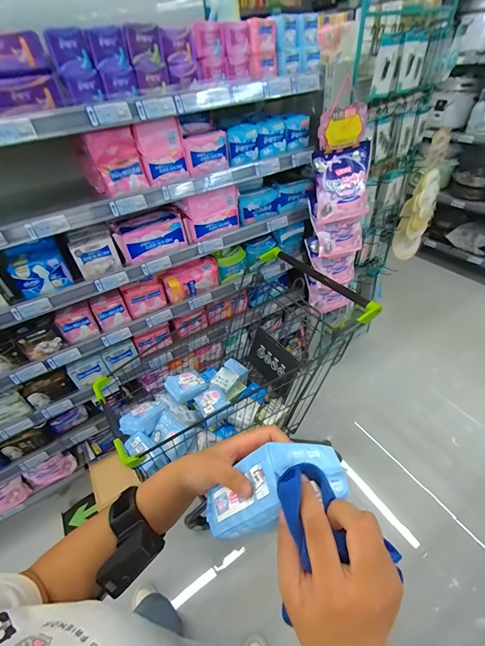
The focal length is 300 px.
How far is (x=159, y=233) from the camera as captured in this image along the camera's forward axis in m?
0.93

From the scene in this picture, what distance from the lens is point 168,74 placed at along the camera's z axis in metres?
0.72

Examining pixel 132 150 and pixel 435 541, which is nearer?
pixel 132 150

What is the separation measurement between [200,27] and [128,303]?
0.77 meters

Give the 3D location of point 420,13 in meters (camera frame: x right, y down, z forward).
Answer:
(0.582, -1.014, 0.969)

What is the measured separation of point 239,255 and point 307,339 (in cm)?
72.2

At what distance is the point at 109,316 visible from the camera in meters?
1.00

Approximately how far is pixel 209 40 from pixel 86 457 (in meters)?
1.60

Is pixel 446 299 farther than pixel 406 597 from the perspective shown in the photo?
Yes

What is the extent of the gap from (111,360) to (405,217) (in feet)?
4.69

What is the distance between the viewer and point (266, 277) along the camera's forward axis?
4.095ft

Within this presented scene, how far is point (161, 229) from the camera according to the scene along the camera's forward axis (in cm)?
92.2

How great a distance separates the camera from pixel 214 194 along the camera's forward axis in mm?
961

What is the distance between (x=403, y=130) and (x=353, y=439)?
1396mm

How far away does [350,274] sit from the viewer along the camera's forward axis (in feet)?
4.30

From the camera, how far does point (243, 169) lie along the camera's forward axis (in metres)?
0.95

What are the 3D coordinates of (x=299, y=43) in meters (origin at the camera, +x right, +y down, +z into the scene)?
(0.162, -0.804, 0.851)

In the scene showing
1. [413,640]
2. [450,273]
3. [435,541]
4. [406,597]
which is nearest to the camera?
[413,640]

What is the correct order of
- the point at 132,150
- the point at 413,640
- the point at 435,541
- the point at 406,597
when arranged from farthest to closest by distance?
the point at 435,541 > the point at 406,597 > the point at 413,640 > the point at 132,150

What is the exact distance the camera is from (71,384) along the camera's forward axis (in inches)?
42.47

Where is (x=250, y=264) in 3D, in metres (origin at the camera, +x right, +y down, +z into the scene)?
(0.033, -0.229, 1.163)

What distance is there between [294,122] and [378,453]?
1449mm

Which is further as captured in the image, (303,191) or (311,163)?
(303,191)
